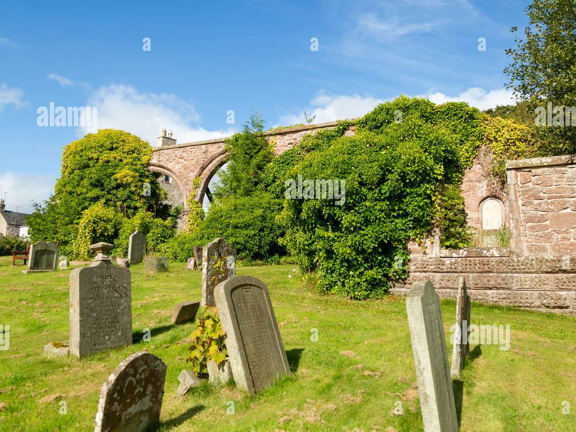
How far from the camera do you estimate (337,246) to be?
11.0m

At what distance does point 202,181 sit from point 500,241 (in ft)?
56.3

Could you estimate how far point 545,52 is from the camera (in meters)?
11.4

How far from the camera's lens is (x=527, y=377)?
5.29 metres

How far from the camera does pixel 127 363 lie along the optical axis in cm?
399

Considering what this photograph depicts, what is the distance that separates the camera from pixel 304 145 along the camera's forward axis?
2027cm

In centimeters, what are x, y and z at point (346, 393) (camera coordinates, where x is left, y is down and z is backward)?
(-72, 217, -499)

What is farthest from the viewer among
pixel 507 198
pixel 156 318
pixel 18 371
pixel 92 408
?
pixel 507 198

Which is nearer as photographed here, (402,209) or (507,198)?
(402,209)

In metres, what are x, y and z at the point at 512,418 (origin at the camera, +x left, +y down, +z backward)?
(-2.42, 2.19, -4.30)

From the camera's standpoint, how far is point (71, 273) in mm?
6921

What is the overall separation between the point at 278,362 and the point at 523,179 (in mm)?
8267

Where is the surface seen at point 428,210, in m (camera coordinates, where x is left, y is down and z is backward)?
(-3.75, -0.15, -10.76)

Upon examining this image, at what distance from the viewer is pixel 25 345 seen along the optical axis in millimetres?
7391

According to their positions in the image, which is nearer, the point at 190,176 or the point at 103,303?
the point at 103,303

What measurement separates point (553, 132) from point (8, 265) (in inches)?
879

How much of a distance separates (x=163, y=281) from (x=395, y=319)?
306 inches

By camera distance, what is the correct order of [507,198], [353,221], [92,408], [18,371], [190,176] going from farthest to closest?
[190,176] > [507,198] > [353,221] > [18,371] > [92,408]

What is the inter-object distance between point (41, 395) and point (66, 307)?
5522 mm

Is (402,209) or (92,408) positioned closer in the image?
(92,408)

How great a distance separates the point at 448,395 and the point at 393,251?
7338 millimetres

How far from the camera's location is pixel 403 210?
10817mm

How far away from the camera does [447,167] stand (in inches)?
474
